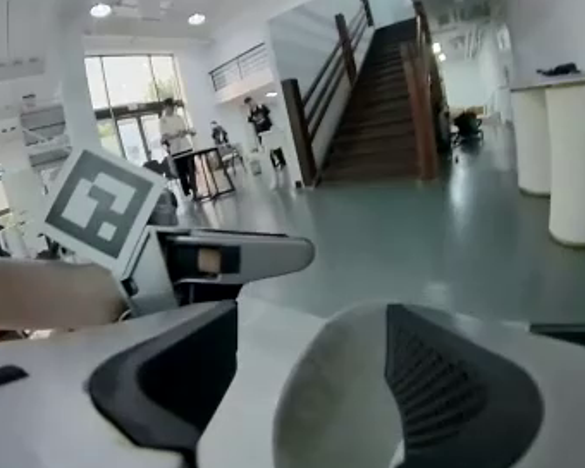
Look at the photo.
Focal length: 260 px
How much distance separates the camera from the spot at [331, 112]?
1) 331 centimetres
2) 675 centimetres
1
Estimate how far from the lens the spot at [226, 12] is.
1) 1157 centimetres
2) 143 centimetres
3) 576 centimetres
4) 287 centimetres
3
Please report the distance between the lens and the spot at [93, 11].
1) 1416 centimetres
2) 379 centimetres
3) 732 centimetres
2
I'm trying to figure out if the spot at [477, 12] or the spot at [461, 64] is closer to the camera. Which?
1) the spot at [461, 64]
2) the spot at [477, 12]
2
